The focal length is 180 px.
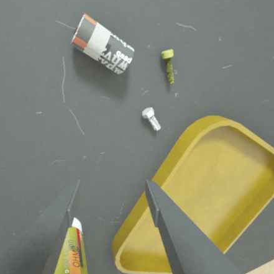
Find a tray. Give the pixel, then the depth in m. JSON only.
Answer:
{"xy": [204, 191], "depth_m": 0.310}

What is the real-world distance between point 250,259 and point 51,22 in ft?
2.17

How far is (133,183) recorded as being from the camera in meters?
0.25

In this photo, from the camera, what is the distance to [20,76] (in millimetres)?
146

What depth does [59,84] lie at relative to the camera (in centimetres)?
16.1

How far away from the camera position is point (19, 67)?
5.63 inches

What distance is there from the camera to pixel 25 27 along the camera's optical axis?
135 millimetres

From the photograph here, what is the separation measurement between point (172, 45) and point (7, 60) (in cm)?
16.1

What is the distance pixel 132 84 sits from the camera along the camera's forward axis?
0.626ft

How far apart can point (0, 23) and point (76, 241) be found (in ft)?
0.75

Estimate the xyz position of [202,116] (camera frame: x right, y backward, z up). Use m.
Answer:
(0.085, -0.247, 0.028)

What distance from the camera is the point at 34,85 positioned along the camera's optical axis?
15.3 cm

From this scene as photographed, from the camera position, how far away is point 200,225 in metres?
0.35

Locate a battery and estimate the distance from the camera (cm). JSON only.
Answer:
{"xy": [102, 45], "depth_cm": 14.1}

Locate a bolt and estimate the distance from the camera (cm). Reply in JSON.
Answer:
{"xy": [168, 64], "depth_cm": 19.1}

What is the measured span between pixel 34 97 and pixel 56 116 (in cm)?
2.7

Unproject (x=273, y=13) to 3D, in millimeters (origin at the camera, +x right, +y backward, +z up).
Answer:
(157, -227, 145)
